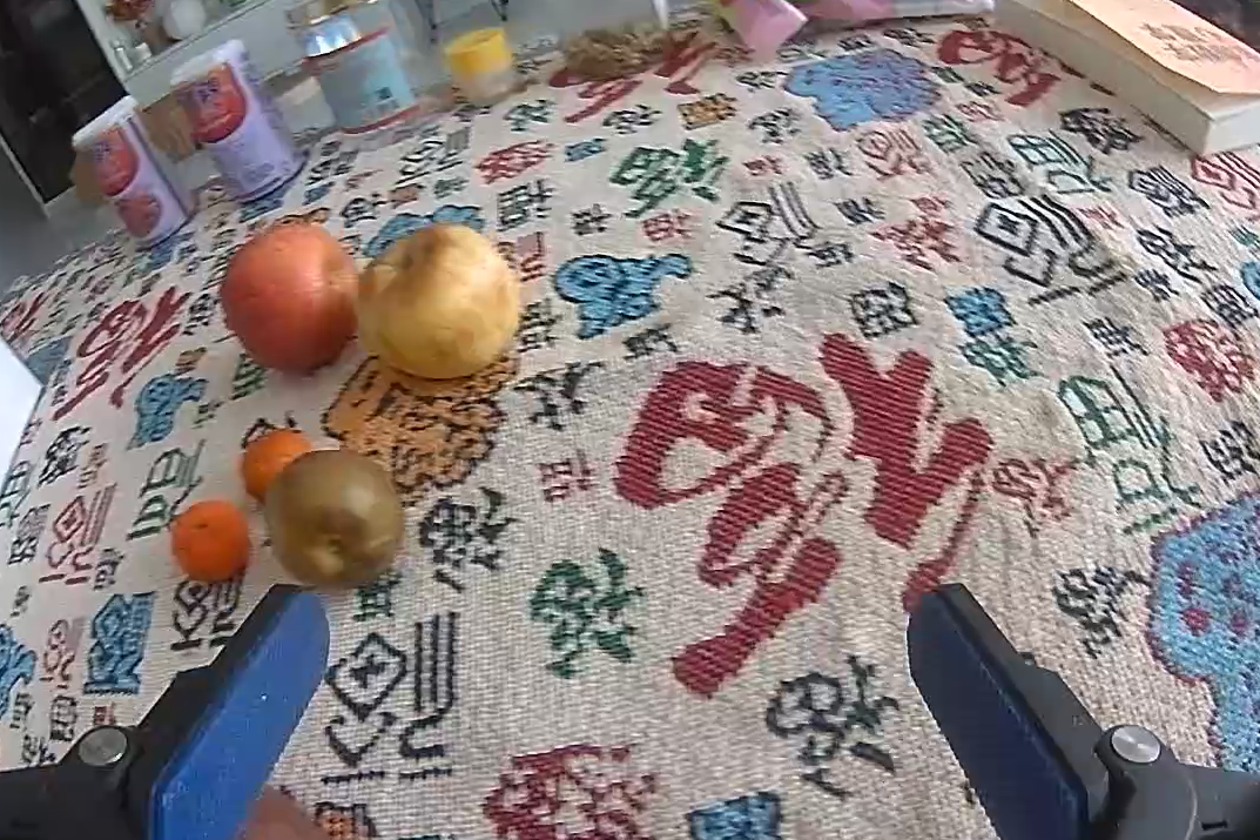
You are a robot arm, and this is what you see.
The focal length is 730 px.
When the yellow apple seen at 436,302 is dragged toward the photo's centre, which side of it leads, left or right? right
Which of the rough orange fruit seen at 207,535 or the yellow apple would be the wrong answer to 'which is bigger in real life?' the rough orange fruit
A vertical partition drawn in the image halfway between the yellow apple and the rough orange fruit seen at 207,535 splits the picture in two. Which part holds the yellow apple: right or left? right
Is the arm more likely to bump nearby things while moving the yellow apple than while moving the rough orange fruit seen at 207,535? yes
